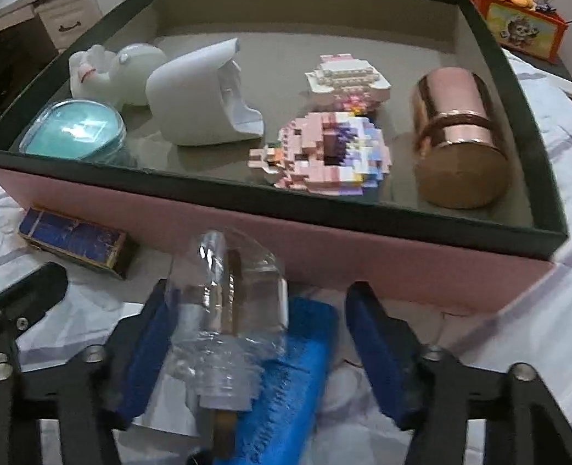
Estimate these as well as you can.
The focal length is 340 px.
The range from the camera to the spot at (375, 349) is 9.1 centimetres.
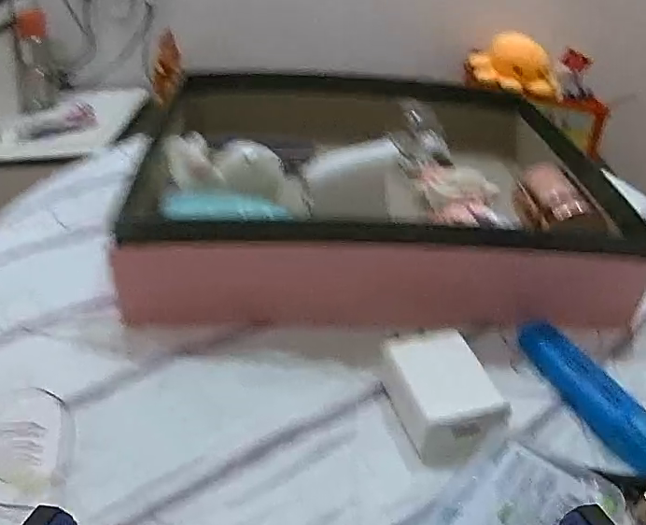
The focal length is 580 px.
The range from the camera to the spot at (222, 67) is 137.8 centimetres.
